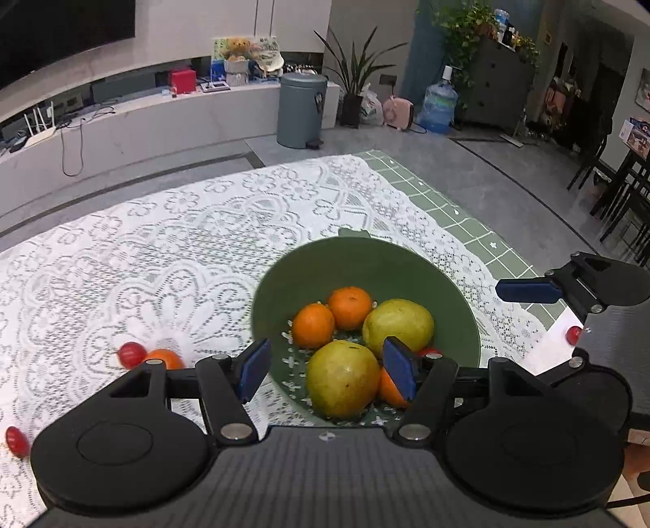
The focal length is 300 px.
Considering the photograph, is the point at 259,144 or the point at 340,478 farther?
the point at 259,144

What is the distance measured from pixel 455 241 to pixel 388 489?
18.83 inches

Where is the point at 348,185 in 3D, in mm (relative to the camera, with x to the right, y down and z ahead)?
(40, -160, 545)

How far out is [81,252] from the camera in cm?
35.0

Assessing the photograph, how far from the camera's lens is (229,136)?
5.076 ft

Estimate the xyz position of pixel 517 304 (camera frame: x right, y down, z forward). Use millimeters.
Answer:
(285, 50, 387)

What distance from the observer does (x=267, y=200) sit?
18.96 inches

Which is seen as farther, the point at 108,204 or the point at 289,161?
the point at 289,161

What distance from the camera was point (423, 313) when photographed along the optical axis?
0.28 m

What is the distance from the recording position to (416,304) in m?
0.28

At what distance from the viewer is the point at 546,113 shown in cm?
328.3

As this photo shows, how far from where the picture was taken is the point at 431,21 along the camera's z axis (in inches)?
67.62

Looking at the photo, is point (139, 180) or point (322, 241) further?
point (139, 180)

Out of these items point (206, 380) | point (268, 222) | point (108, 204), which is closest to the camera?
point (206, 380)

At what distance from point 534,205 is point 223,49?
214.7cm

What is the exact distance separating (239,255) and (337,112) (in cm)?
182.4

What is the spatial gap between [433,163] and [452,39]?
1350 mm

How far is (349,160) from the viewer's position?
0.62 m

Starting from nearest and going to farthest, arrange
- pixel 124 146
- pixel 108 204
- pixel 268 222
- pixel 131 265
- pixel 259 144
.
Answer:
pixel 131 265
pixel 268 222
pixel 108 204
pixel 124 146
pixel 259 144

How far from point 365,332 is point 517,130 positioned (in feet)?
12.28

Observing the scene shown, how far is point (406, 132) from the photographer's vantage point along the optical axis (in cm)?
204.3

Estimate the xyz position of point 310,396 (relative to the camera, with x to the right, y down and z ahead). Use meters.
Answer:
(-0.014, 0.107, 0.244)

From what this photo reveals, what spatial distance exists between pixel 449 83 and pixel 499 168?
0.82 m
